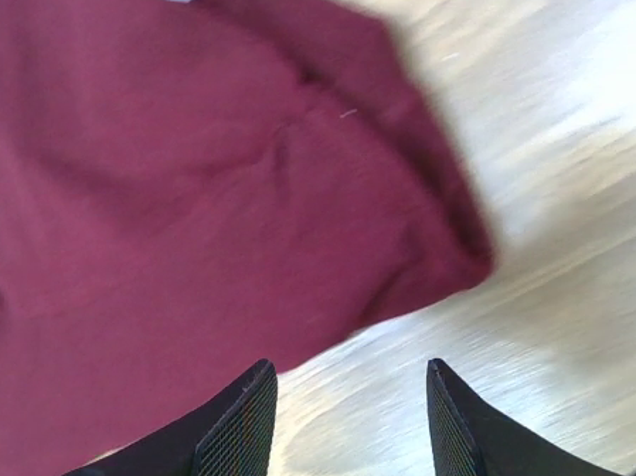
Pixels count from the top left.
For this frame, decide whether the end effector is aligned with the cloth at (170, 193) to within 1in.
no

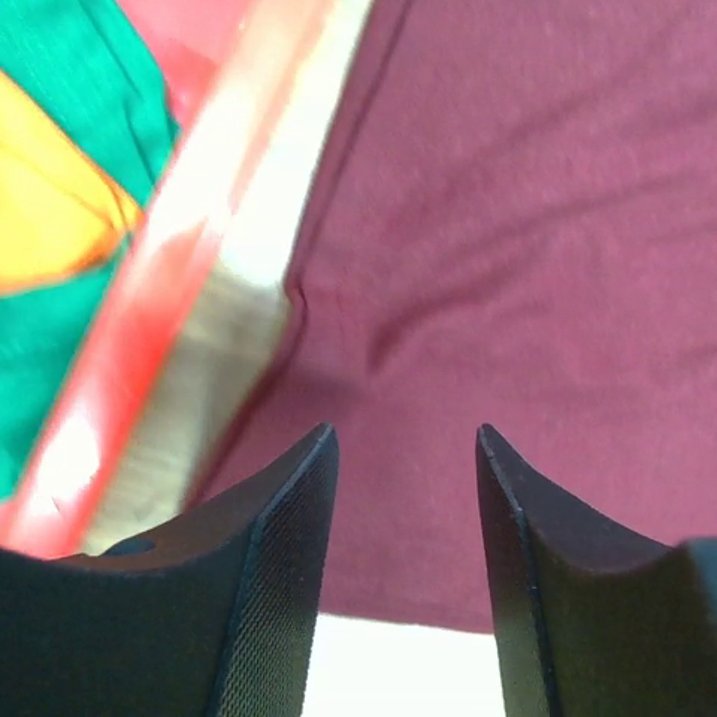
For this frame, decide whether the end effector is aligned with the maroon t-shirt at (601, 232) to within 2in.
no

